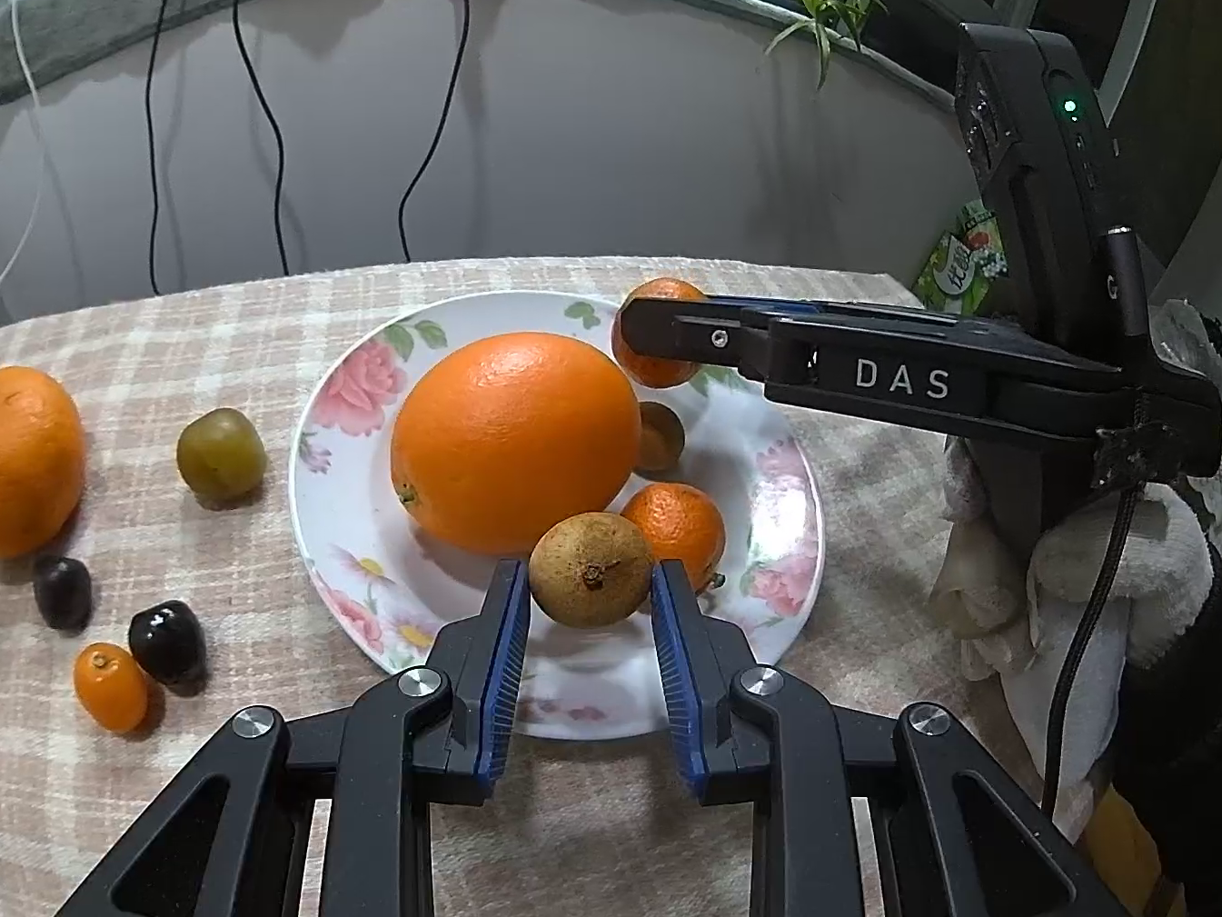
**Check whether the width of the brown fruit seen at x=589, y=564 is under 4 cm. Return a boolean.**
True

**checking depth order, the plate seen at x=386, y=581 or the brown fruit seen at x=589, y=564 nearer the camera?**
brown fruit

**How far is the green fruit seen at x=220, y=449 from me, looking through this camera? In cm, please. Leave out the unit.**
15.6

**How far does the camera sit from the small orange fruit seen at x=680, y=519? In cm, please. Leave out the unit.**
16.0

